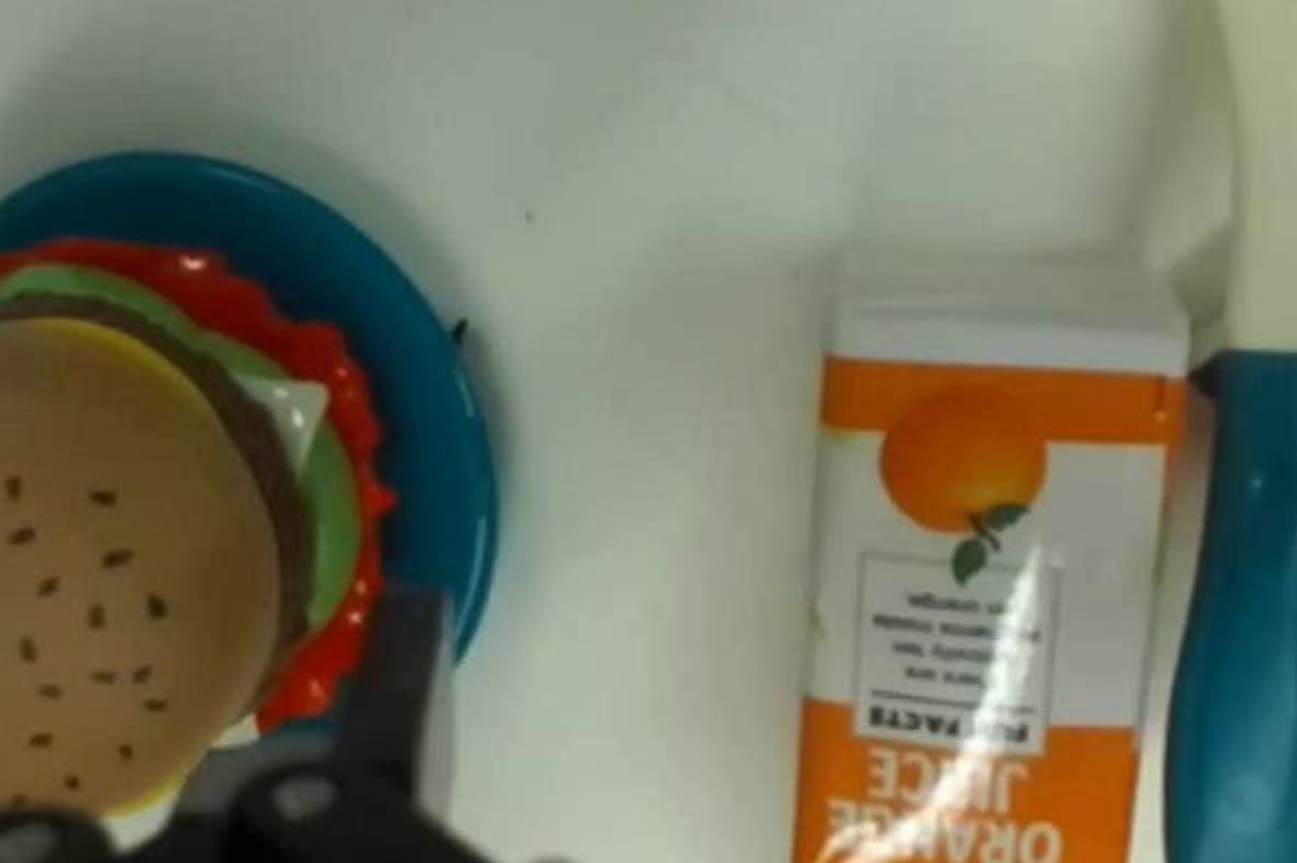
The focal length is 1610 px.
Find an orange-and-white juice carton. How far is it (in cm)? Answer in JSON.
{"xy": [1004, 380], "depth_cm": 17.3}
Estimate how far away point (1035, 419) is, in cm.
17.2
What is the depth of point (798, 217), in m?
0.217
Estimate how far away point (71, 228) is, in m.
0.229
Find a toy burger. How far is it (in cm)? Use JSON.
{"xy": [79, 489], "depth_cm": 18.2}
